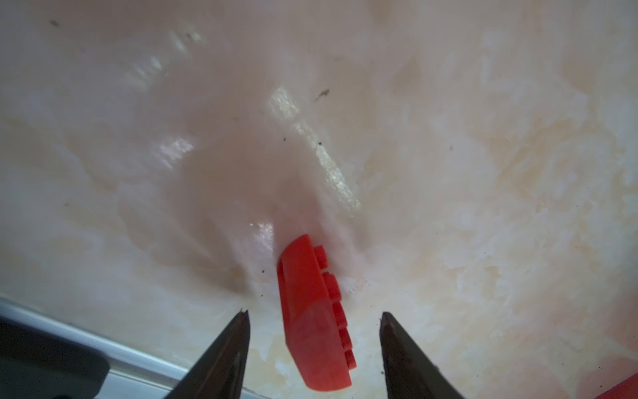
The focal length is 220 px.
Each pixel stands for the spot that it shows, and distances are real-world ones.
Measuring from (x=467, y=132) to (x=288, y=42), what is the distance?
0.082 meters

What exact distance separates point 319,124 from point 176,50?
0.046 m

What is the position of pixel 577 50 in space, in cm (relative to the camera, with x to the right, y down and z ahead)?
(11.0, -5.7, 9.3)

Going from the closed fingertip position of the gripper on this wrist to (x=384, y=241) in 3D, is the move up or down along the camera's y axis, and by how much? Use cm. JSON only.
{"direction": "up", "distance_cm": 2.9}

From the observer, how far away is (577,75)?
99mm

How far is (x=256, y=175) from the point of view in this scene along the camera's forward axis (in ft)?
0.272

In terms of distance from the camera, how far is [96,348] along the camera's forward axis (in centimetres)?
10.2

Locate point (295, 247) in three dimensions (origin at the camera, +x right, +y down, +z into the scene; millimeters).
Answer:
(-8, 21, 97)

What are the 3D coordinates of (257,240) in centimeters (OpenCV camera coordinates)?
(-2.4, 1.8, 9.5)

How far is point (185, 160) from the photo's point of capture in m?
0.075

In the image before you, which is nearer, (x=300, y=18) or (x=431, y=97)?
(x=300, y=18)

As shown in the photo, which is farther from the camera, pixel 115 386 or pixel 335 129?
pixel 115 386

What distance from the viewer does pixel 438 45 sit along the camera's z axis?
0.079 metres

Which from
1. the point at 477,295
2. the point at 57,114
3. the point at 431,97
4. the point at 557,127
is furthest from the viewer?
the point at 477,295

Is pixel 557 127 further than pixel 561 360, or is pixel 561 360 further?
pixel 561 360

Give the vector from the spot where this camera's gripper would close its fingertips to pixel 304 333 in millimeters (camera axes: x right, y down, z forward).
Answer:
(-3, -6, -16)

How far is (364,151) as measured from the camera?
0.090 meters

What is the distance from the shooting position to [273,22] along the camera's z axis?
6.5 centimetres

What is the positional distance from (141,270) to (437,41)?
137 mm

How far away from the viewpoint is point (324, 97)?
0.252 ft

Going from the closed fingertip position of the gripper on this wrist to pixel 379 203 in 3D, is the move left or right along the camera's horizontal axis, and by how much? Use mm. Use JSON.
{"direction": "right", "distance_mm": 30}

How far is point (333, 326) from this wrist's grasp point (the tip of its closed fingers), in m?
0.017

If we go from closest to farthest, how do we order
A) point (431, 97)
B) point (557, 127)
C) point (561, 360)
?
point (431, 97) < point (557, 127) < point (561, 360)

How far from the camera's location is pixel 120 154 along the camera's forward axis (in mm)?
69

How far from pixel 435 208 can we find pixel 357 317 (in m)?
0.077

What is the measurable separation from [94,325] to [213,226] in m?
0.067

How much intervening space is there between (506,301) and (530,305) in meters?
0.036
